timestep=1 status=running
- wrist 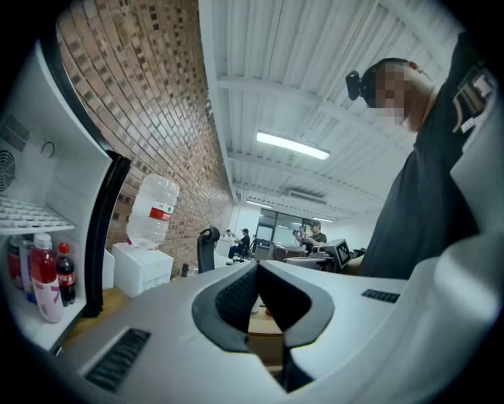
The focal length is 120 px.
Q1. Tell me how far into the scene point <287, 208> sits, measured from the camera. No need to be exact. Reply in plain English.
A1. The distance between the lens and point <287, 208> is 16 feet.

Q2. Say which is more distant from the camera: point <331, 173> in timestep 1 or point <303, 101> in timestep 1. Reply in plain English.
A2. Between point <331, 173> in timestep 1 and point <303, 101> in timestep 1, the more distant from the lens is point <331, 173> in timestep 1.

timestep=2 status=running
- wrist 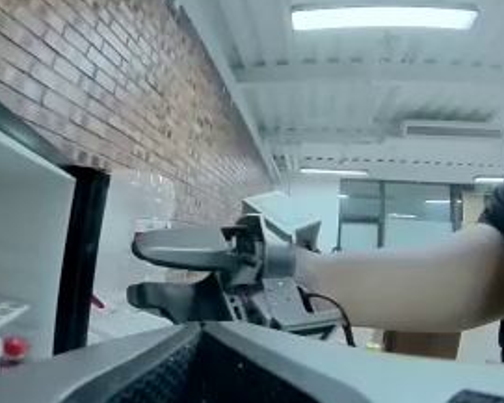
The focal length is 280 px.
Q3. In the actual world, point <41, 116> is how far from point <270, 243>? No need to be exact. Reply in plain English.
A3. The estimated distance from point <270, 243> to point <41, 116> is 3 feet.

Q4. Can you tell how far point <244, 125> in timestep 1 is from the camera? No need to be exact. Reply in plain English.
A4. Judging by eye, point <244, 125> in timestep 1 is 7 feet from the camera.

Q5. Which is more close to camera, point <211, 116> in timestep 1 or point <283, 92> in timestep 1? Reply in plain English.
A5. Between point <211, 116> in timestep 1 and point <283, 92> in timestep 1, the lens is nearest to point <283, 92> in timestep 1.

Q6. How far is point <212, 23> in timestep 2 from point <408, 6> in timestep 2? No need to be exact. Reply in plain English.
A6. The Euclidean distance from point <212, 23> in timestep 2 to point <408, 6> in timestep 2 measures 5 feet.

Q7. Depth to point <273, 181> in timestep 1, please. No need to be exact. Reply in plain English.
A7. Judging by eye, point <273, 181> in timestep 1 is 13 feet from the camera.

